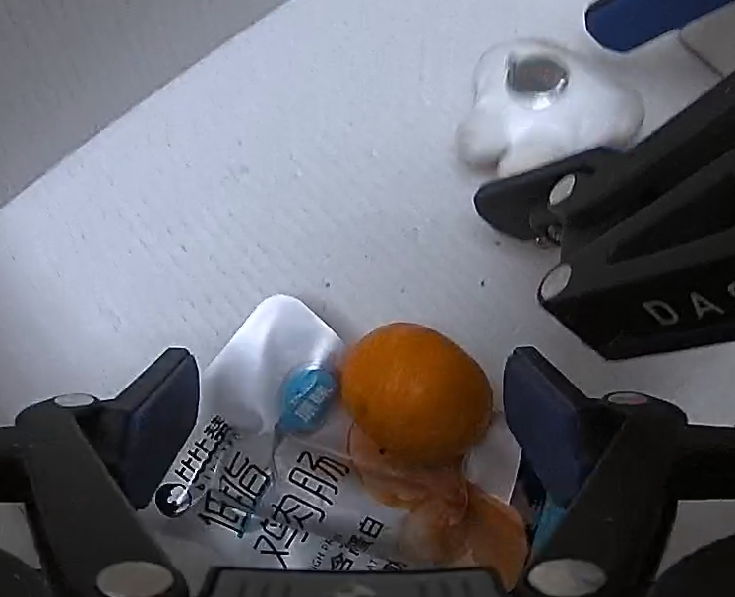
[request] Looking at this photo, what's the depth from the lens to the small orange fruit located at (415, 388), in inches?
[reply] That's 5.8 inches.
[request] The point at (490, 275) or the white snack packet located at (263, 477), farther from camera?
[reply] The point at (490, 275) is more distant.
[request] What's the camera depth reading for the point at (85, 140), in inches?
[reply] 8.4 inches, roughly.
